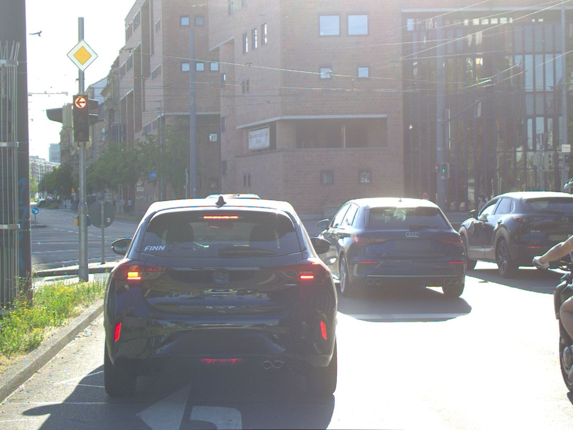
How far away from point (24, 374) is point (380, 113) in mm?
69145

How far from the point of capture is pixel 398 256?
16.7 meters

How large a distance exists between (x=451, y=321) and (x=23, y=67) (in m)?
5.73

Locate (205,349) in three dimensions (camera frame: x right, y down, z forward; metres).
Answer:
(-0.57, 0.93, 8.53)

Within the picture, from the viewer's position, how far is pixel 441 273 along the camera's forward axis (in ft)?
54.5

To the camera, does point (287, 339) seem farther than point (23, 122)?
No

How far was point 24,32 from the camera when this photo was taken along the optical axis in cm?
1397

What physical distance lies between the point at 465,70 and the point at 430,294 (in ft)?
195

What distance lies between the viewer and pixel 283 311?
8405 millimetres

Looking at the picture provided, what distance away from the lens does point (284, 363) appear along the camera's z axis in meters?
8.67

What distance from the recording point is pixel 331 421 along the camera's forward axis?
8229mm

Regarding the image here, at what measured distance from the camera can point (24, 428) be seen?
7929 millimetres

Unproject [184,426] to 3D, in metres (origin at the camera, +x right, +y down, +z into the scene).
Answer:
(-0.66, 1.36, 7.97)

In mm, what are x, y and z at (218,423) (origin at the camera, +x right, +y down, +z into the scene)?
(-449, 1375, 8174)

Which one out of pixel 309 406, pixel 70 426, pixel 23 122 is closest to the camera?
pixel 70 426

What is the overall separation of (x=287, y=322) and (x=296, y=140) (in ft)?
233

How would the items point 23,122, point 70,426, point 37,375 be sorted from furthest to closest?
point 23,122
point 37,375
point 70,426

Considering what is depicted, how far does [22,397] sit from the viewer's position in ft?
29.7

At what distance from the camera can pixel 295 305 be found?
27.9ft

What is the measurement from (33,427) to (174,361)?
104 centimetres

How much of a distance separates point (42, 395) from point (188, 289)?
1.59 m

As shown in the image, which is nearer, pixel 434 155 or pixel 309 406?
pixel 309 406

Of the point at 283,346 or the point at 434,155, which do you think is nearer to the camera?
the point at 283,346
